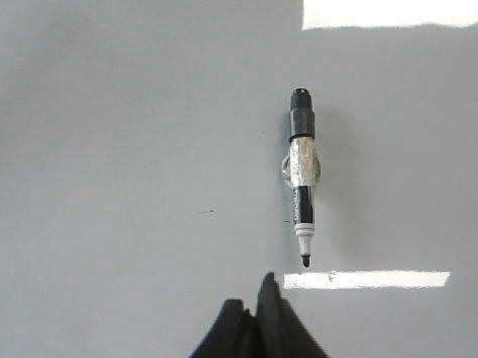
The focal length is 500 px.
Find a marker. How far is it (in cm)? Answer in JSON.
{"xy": [301, 167], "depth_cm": 36.0}
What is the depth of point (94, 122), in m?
0.396
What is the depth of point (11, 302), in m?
0.367
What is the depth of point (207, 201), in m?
0.381
